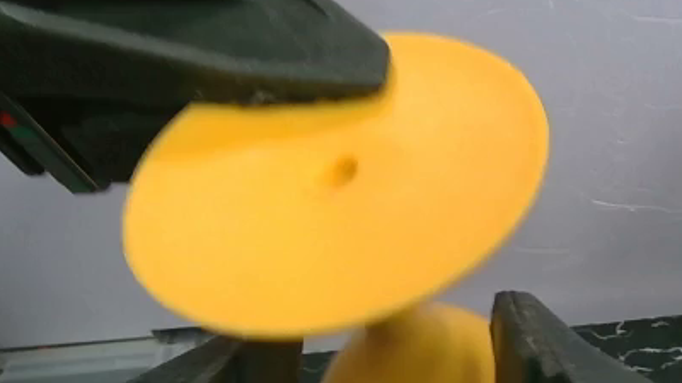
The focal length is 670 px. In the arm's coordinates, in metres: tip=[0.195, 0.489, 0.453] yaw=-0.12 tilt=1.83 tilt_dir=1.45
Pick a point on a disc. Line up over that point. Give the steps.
Disc: pixel (280, 220)
Going straight down, the gripper lands at: (397, 301)
Error right in the picture ≈ -0.017 m
Error up in the picture ≈ -0.022 m (measured in the arm's xy plane; from this camera angle, the point appears above the landing spot)
Picture right, in the arm's axes = (cos(yaw), sin(yaw)) = (cos(-0.12), sin(-0.12)) = (0.993, -0.120)
Picture up, in the arm's axes = (-sin(yaw), cos(yaw)) = (0.120, 0.993)
Move = error right × picture right + error up × picture up = -0.017 × (0.993, -0.120) + (-0.022) × (0.120, 0.993) = (-0.020, -0.020) m
Target = tip + move = (0.195, 0.489) + (-0.020, -0.020) = (0.175, 0.469) m
Distance to move = √((-0.020)² + (-0.020)²) = 0.028 m
Already lined up (within 0.02 m)? 0.028 ≥ 0.02, so no
